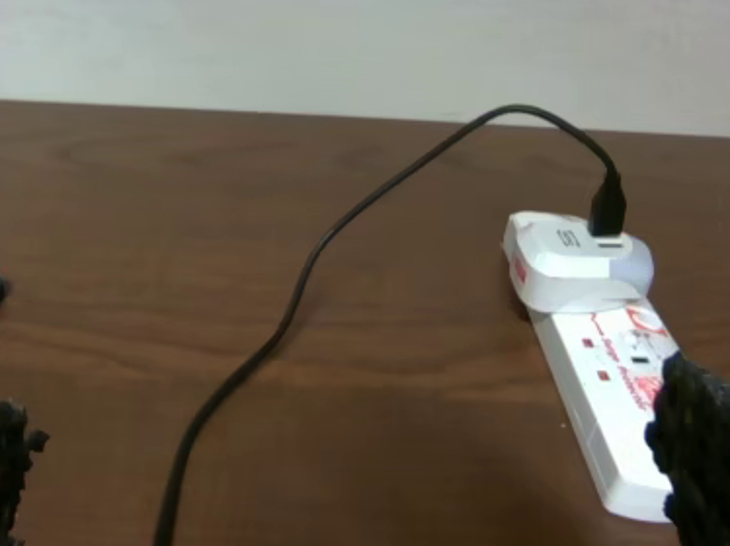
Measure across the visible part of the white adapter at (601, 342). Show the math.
Actual size: about 15.3 cm
Endpoints: (566, 217), (653, 521)
Size in the image = sqrt((653 - 566)^2 + (521 - 217)^2) = 316 px
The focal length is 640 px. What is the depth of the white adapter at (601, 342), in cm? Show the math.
Depth = focal length * actual size / size in the image = 640 * 15.3 / 316 = 31.0 cm
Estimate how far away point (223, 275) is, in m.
0.39
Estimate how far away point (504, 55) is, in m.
0.57
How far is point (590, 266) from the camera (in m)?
0.32
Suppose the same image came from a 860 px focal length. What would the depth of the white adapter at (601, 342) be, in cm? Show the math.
Depth = focal length * actual size / size in the image = 860 * 15.3 / 316 = 41.6 cm
